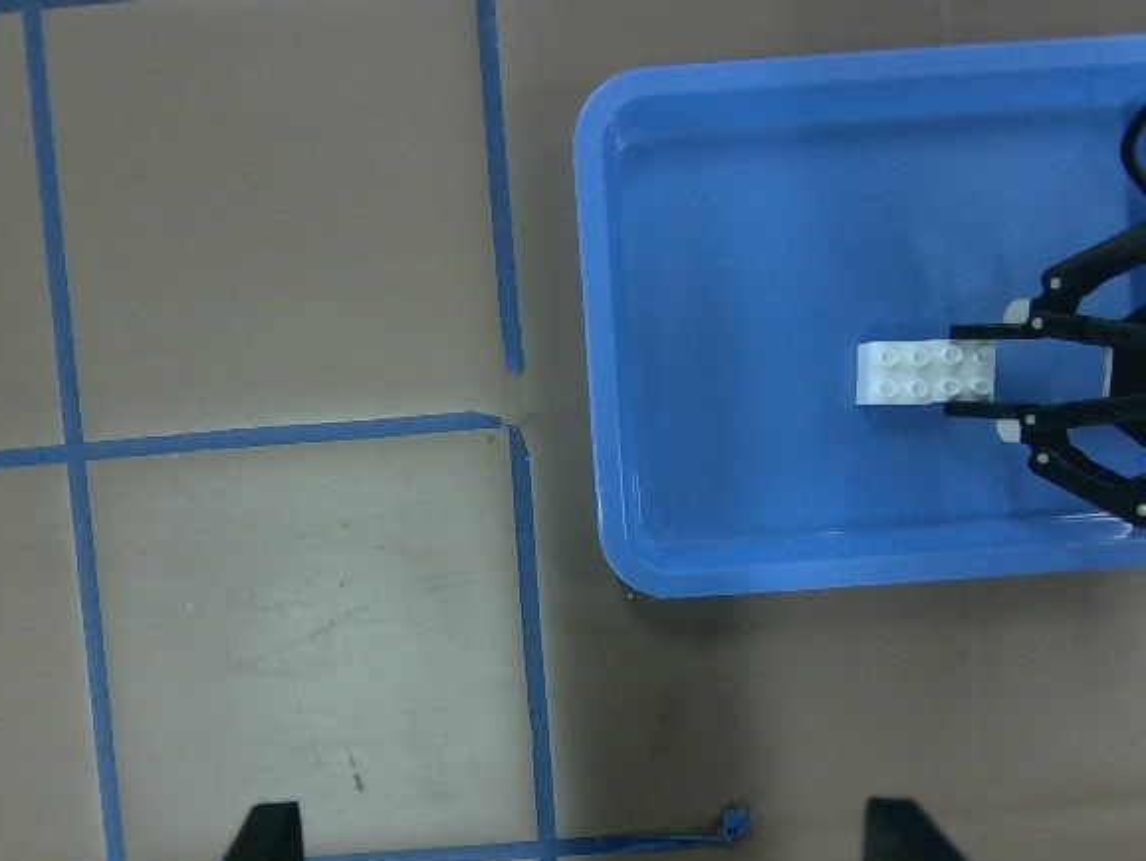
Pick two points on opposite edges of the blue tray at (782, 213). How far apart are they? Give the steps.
Real span ≈ 26.4 cm
Edges: (857, 54), (891, 582)
Apparent span = √((891 − 857)² + (582 − 54)²) = 529 px
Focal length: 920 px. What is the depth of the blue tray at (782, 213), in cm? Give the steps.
Distance = focal length × real span / apparent span = 920 × 26.4 / 529 = 45.9 cm
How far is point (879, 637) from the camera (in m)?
0.503
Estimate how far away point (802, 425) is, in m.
0.496
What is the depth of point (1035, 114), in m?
0.484
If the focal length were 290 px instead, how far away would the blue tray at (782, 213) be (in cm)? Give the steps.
Distance = focal length × real span / apparent span = 290 × 26.4 / 529 = 14.5 cm
